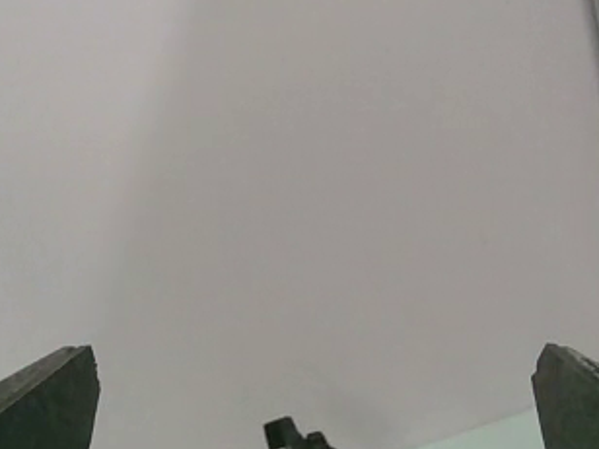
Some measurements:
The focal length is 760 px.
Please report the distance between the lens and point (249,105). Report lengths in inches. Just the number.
26.6
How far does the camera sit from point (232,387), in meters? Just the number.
0.775
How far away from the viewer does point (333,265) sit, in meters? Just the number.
0.733
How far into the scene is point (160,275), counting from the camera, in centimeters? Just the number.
72.7
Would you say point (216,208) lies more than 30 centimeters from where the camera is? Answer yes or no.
Yes
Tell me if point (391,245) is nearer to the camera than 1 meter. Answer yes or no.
Yes
